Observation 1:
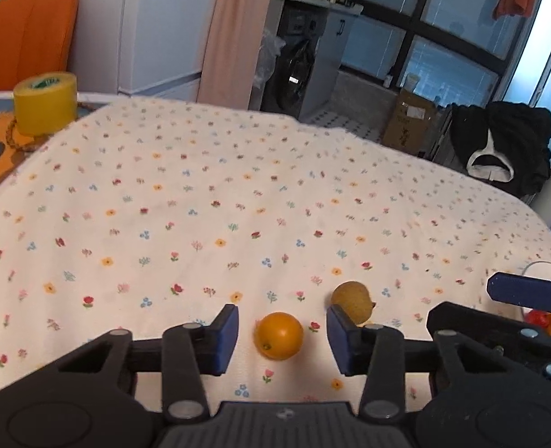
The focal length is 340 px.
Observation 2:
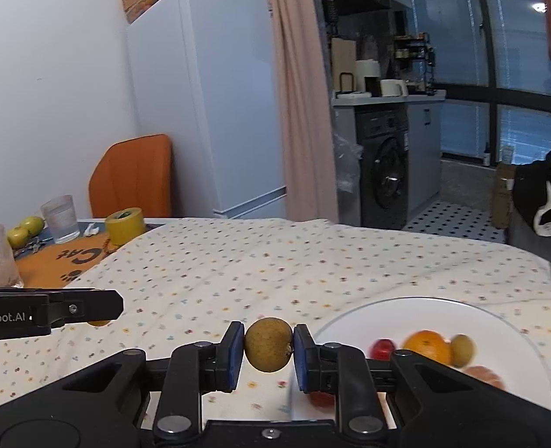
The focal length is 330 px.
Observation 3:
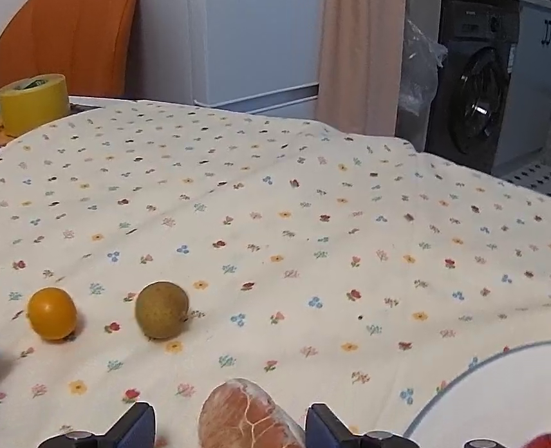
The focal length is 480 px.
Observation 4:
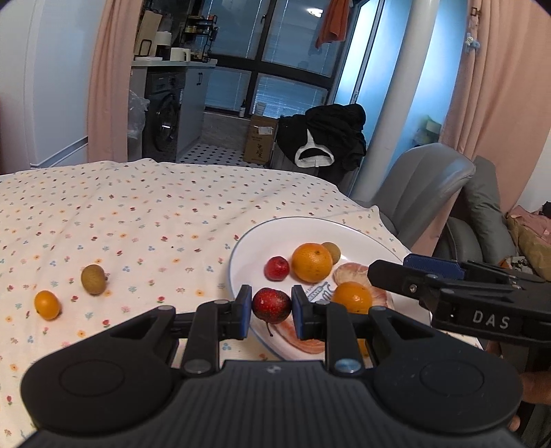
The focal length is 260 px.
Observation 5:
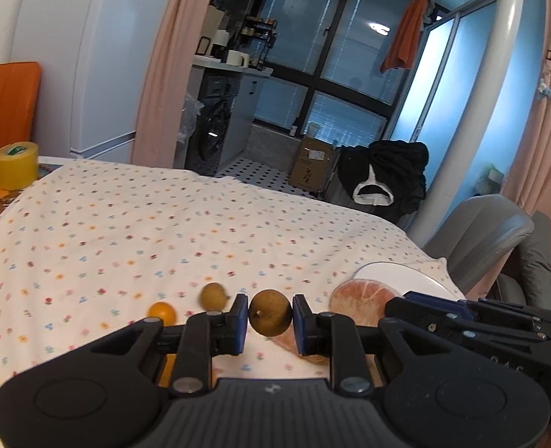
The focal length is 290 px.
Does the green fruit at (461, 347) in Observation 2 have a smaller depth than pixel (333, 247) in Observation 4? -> yes
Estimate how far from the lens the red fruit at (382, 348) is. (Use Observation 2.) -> 24.9 centimeters
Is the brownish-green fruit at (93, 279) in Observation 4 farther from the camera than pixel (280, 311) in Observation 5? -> yes
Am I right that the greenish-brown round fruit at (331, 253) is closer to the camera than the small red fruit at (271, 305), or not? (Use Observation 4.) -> no
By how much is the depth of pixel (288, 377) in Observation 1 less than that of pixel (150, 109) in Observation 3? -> 33.9 centimeters
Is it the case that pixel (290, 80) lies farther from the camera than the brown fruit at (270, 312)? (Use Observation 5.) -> yes
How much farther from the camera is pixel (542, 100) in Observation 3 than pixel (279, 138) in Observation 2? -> 85.9 centimeters
